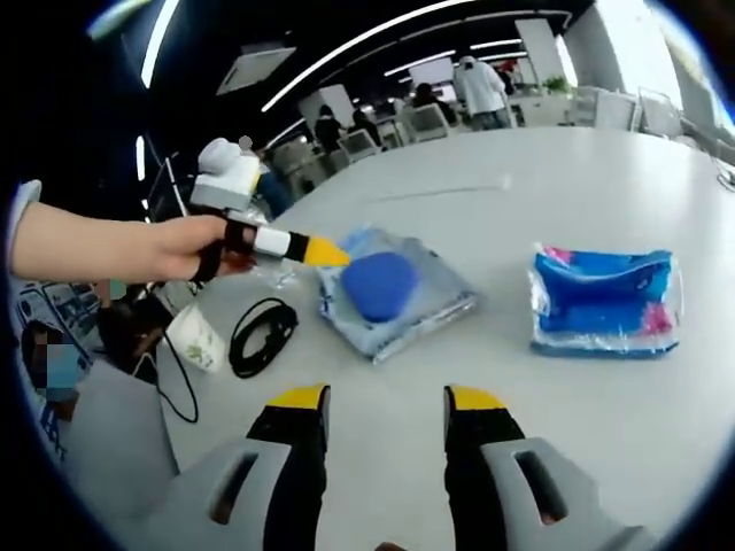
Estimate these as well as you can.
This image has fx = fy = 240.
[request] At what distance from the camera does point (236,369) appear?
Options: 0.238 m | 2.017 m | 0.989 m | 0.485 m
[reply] 0.238 m
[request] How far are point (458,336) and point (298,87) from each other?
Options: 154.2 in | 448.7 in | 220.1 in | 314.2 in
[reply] 220.1 in
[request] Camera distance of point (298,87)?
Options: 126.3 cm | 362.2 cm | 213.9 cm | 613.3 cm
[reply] 362.2 cm
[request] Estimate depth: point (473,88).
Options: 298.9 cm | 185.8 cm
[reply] 185.8 cm
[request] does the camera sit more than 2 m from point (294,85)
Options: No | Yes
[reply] Yes
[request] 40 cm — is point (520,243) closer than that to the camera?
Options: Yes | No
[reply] Yes
